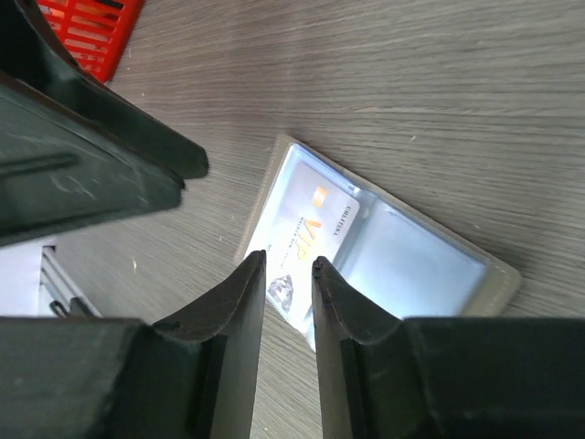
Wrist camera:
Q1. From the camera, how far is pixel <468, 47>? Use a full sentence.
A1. Pixel <468, 47> has a depth from the camera of 6.3 inches.

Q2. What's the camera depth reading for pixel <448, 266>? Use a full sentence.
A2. The distance between the lens and pixel <448, 266> is 6.5 inches.

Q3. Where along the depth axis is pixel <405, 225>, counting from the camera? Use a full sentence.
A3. Pixel <405, 225> is at a depth of 7.0 inches.

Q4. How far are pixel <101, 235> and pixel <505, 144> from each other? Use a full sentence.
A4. The Euclidean distance from pixel <101, 235> to pixel <505, 144> measures 18.6 inches.

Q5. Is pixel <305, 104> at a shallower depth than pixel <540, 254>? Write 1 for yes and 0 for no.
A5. 0

